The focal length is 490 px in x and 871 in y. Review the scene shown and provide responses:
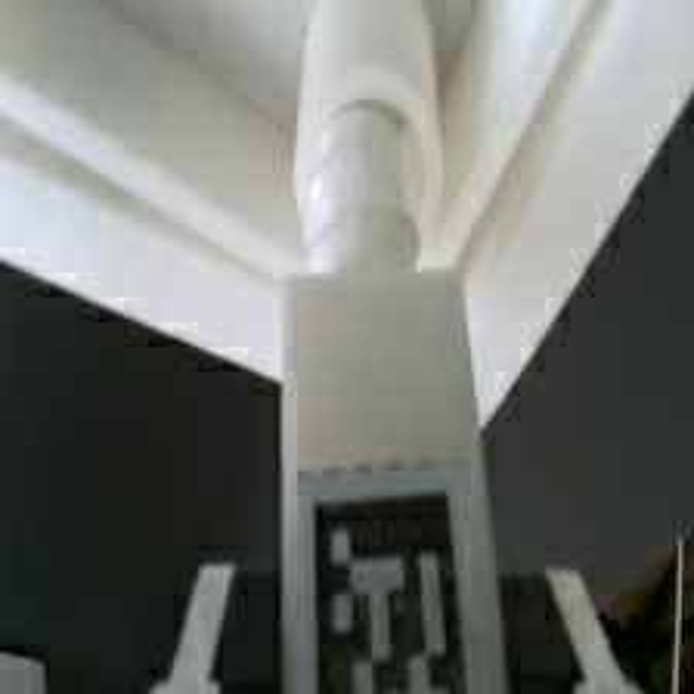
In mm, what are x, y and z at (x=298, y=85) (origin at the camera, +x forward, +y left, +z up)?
(130, 14, 38)

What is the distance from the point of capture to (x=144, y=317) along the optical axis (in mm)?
132

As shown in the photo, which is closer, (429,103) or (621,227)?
(429,103)

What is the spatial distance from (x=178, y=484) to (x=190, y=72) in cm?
12.5

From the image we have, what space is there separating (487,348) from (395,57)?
6.1cm

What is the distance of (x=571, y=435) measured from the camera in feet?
0.663

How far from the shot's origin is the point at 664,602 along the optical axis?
4.312ft

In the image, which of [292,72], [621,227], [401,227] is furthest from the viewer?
[621,227]

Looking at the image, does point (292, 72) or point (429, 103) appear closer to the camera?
point (429, 103)

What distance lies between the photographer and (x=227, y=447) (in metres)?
0.206

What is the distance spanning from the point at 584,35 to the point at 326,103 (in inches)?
2.04

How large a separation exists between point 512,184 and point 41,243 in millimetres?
114

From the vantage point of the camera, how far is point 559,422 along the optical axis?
19.8 centimetres

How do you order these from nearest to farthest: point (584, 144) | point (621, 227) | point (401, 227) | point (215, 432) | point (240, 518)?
point (401, 227)
point (584, 144)
point (621, 227)
point (215, 432)
point (240, 518)

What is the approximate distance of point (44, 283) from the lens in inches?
6.48

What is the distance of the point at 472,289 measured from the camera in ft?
0.419

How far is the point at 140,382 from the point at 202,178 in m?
0.084

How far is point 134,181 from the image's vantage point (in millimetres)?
118

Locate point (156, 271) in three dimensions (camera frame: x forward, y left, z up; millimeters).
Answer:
(125, 50, 10)

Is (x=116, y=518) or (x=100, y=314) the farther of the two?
(x=116, y=518)

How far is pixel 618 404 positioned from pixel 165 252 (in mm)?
169

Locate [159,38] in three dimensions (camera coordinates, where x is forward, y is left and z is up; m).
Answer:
(0.125, 0.049, 0.043)

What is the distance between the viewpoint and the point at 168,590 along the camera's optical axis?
266 mm
